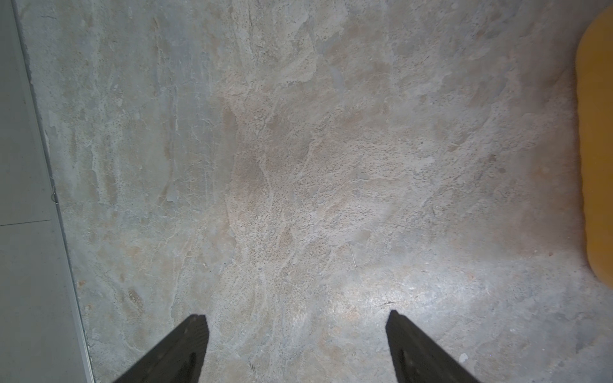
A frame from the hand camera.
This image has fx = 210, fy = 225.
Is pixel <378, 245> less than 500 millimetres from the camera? yes
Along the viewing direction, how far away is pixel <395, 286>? 202 millimetres
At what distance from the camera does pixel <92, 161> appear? 234 millimetres
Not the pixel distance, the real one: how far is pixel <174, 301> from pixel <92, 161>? 169 millimetres
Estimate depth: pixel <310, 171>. 206 millimetres
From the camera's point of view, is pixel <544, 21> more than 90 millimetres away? yes
